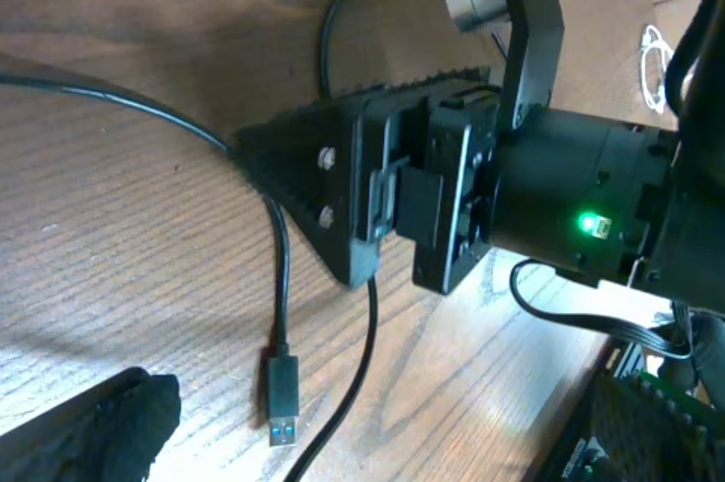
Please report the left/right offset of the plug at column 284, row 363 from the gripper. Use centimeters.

Roughly 4.8 cm to the left.

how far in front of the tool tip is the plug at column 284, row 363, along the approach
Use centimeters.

The plug at column 284, row 363: 10.4 cm.

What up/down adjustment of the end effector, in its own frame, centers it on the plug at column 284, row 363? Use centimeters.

Shift 8.4 cm down.

